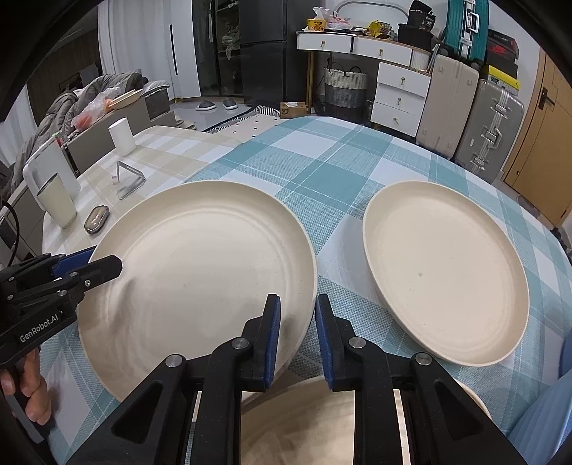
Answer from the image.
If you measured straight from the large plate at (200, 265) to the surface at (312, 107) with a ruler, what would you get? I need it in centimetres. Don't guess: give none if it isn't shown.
Approximately 207.4 centimetres.
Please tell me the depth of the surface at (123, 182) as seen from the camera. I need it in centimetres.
Approximately 41.0 centimetres.
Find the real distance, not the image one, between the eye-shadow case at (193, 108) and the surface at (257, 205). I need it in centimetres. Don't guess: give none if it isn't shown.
none
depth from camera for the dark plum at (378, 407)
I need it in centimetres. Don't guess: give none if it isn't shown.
none
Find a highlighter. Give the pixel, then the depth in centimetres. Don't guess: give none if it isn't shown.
none
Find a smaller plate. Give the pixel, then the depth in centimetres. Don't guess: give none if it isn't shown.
(443, 272), 17.6 centimetres
